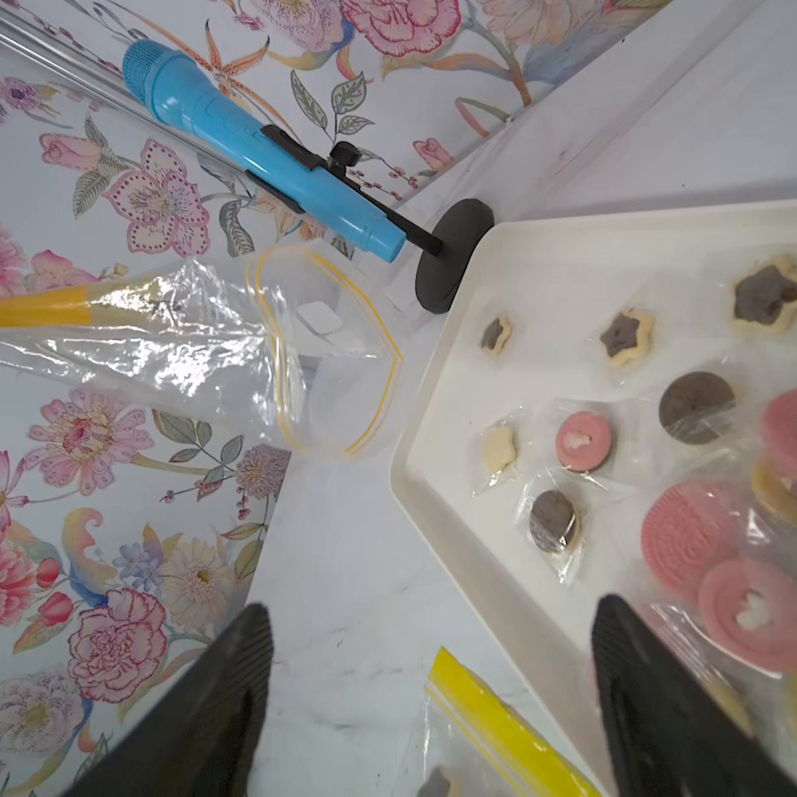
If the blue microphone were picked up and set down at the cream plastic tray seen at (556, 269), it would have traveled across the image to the right.
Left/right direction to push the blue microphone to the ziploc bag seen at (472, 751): right.
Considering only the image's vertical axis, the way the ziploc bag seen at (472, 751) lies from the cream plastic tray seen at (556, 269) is down.
